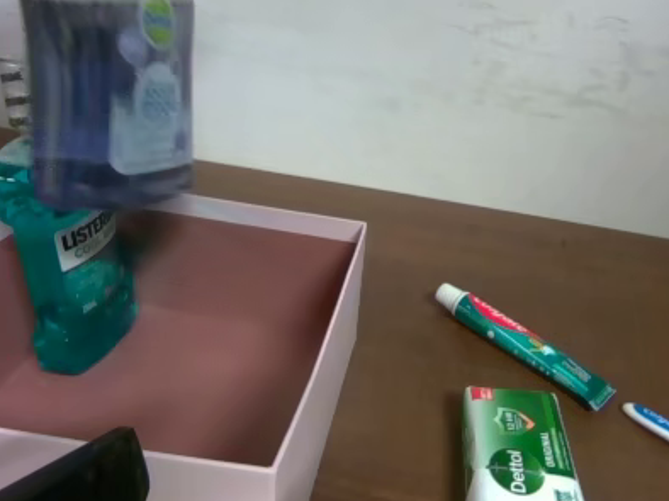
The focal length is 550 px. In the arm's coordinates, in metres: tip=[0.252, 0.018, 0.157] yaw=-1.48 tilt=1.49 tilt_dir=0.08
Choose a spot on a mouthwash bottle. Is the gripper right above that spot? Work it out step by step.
Mouthwash bottle: at (106, 2)
Going straight down, the gripper lands: below the image
Error right in the image ≈ -0.129 m
Error up in the image ≈ 0.173 m
Image right, in the arm's axes = (cos(yaw), sin(yaw)) = (cos(-1.48), sin(-1.48)) = (0.091, -0.996)
Image up, in the arm's axes = (-sin(yaw), cos(yaw)) = (0.996, 0.091)
Move = error right × image right + error up × image up = -0.129 × (0.091, -0.996) + 0.173 × (0.996, 0.091) = (0.161, 0.144) m
Goal = tip + move = (0.252, 0.018) + (0.161, 0.144) = (0.413, 0.162) m
Distance to move = √(0.161² + 0.144²) = 0.216 m
Lined up (within 0.02 m)? 0.216 ≥ 0.02, so no
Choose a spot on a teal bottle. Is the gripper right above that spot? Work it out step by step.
Teal bottle: at (80, 284)
Going straight down, the gripper lands: below the image
Error right in the image ≈ -0.168 m
Error up in the image ≈ 0.188 m
Image right, in the arm's axes = (cos(yaw), sin(yaw)) = (cos(-1.48), sin(-1.48)) = (0.091, -0.996)
Image up, in the arm's axes = (-sin(yaw), cos(yaw)) = (0.996, 0.091)
Move = error right × image right + error up × image up = -0.168 × (0.091, -0.996) + 0.188 × (0.996, 0.091) = (0.172, 0.184) m
Goal = tip + move = (0.252, 0.018) + (0.172, 0.184) = (0.424, 0.202) m
Distance to move = √(0.172² + 0.184²) = 0.252 m
Lined up (within 0.02 m)? 0.252 ≥ 0.02, so no
